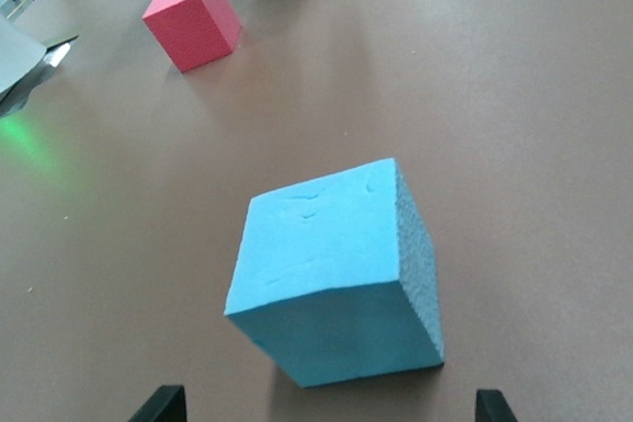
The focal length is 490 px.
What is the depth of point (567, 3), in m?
0.325
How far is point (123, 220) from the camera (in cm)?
34.3
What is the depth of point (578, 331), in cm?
18.1
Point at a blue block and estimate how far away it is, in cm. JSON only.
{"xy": [340, 290], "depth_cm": 15.8}
